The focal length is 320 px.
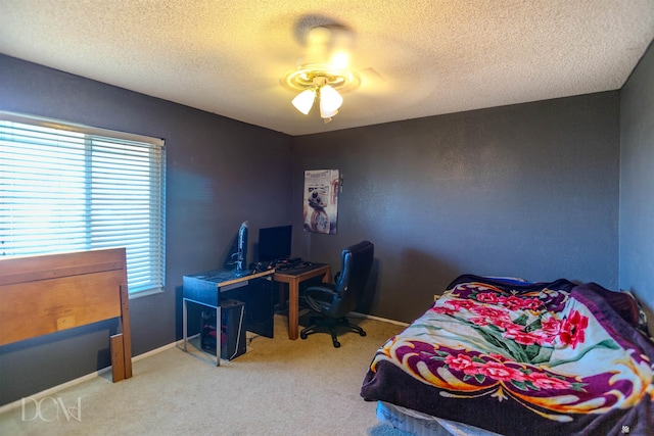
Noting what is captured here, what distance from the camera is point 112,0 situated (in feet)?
4.94

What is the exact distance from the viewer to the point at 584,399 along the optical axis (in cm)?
133

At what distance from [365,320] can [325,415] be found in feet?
6.03

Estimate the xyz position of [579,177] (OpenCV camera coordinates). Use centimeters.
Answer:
(219, -35, 277)

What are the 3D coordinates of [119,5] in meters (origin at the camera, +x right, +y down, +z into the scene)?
(-1.01, -1.03, 1.55)

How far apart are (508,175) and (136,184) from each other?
3.43 meters

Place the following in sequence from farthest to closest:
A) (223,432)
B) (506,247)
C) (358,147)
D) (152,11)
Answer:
(358,147) > (506,247) > (223,432) > (152,11)

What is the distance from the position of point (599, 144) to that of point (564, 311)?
149 centimetres

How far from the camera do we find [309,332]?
337 cm

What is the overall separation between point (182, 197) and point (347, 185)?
76.1 inches

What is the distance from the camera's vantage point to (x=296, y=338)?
3297 mm

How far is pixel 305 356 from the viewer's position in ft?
9.55

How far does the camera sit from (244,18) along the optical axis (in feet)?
5.38

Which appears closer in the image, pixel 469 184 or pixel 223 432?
pixel 223 432

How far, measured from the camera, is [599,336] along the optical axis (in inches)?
65.1

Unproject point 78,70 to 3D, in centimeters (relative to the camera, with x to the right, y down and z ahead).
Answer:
(-183, -108, 235)

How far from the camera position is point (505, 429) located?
1385mm

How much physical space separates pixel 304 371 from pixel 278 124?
2.74 m

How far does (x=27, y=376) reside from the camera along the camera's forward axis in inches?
87.3

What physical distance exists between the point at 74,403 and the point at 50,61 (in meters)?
2.35

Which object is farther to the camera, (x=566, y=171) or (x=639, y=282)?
(x=566, y=171)

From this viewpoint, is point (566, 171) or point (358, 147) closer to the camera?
point (566, 171)

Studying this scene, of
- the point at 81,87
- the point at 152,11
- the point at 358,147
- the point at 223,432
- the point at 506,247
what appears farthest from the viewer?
the point at 358,147
